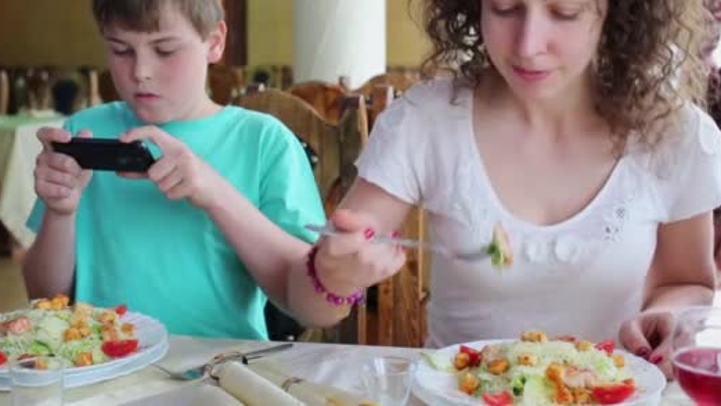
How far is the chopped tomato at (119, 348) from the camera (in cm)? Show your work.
Edge pixels: (101, 349), (138, 344)
Real size ≈ 4.4 cm
Size in pixels = √((138 - 101)² + (349 - 344)²) = 37 px
Focal length ≈ 950 px
Distance from the camera = focal length × real size / size in pixels = 950 × 4.4 / 37 = 113.0 cm
